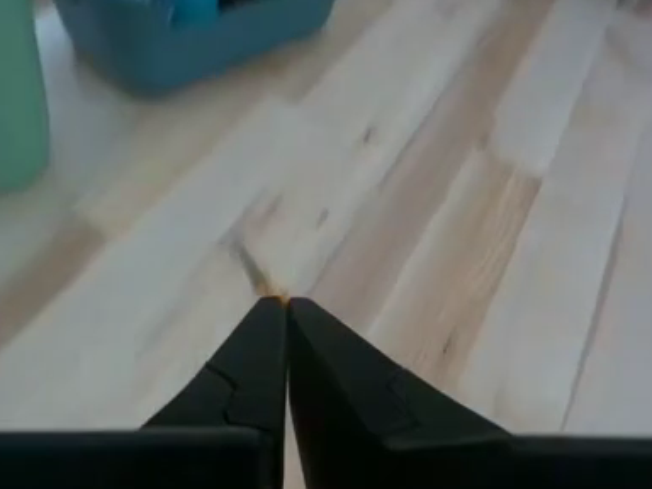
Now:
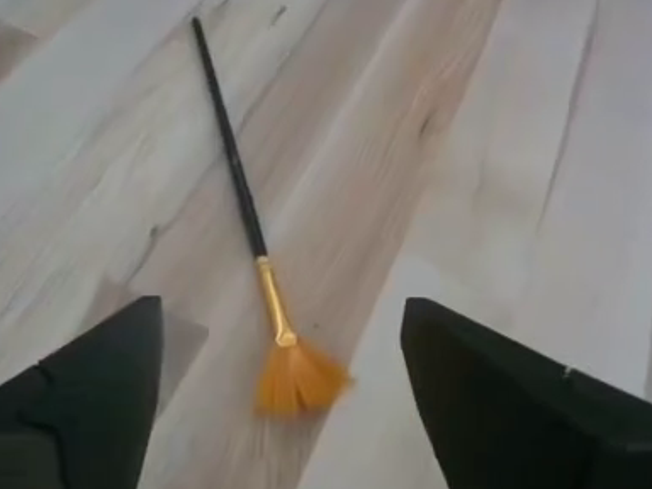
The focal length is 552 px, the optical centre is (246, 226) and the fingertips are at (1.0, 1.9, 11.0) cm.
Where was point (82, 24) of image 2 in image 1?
[149, 225]
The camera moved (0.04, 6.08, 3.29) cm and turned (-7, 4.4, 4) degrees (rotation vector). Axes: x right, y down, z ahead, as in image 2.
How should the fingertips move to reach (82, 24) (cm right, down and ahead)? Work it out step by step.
Same point in image 1: (149, 225)
Lens distortion: small
With the camera's turn undone = (149, 225) rotated by (7, -4.4, -4) degrees = (102, 165)
Disparity in y = 165 − 24 = 141 px
Pixels from centre = 165 − 226 = -61 px
Depth = (focal length × move down − pixels from centre × move ahead) ÷ disparity = (552 × 6.08 − (-61) × 3.29) ÷ 141 = (3356.16 − (-200.69)) ÷ 141 = 3556.85 ÷ 141 = 25.2 cm
Right of the camera = (x − centre x) × depth ÷ focal length = (82 − 246) × 25.2 ÷ 552 = -7.5 cm
Down from the camera = (y − centre y) × depth ÷ focal length = (24 − 226) × 25.2 ÷ 552 = -9.2 cm
From the fingertips = (right, down, depth) − fingertips = (-7.5, -9.2, 25.2) − (1.0, 1.9, 11.0) = (-8.5, -11.1, 14.2) cm
Between the fingers? no
